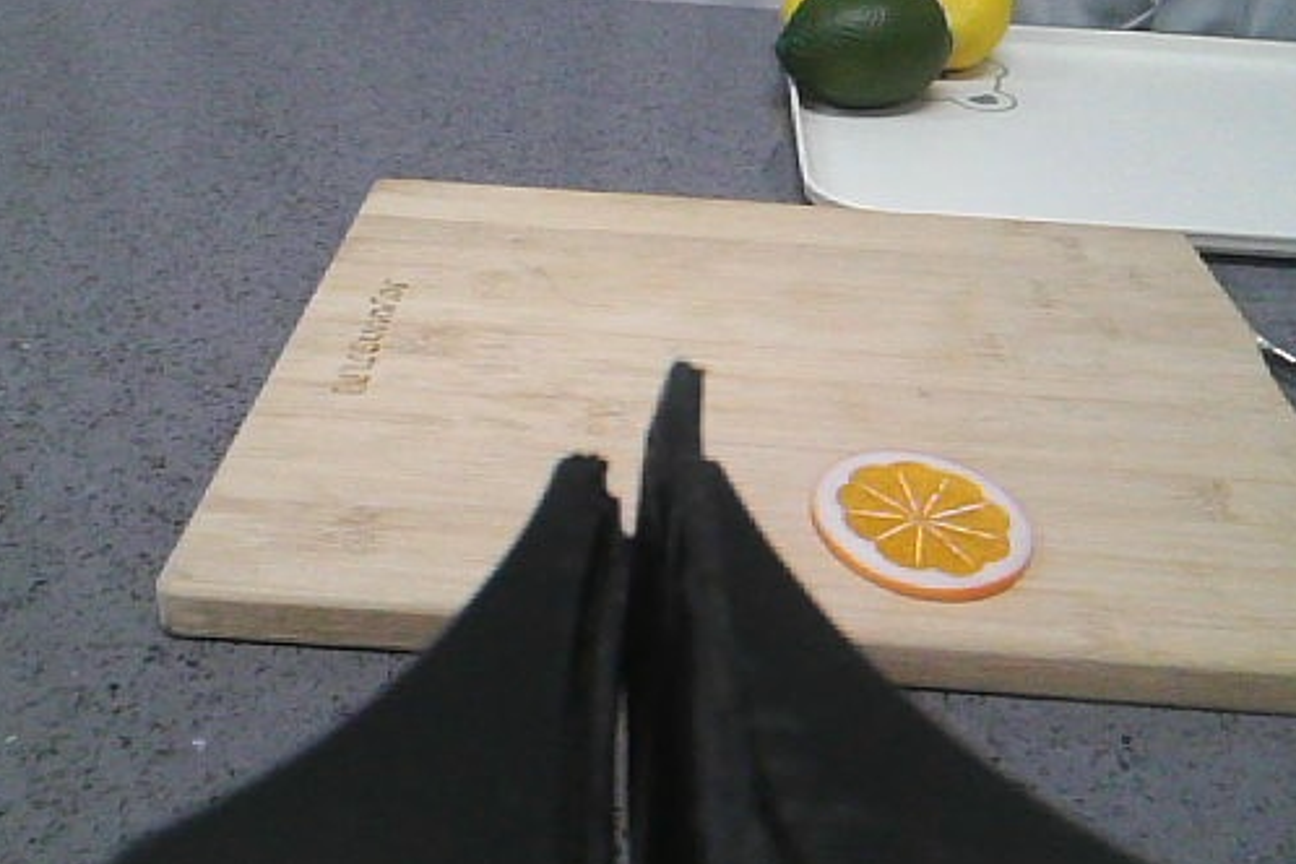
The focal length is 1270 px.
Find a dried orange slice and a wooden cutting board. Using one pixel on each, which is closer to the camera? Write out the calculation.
Dried orange slice: pixel (906, 519), depth ≈ 34.6 cm
Wooden cutting board: pixel (490, 331), depth ≈ 42.5 cm
Depths: 34.6 < 42.5
Closer to the camera: dried orange slice
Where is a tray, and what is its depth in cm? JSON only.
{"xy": [1250, 147], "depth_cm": 63.6}
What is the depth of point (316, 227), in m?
0.52
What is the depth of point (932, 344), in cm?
43.3
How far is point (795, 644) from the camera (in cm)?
8.6
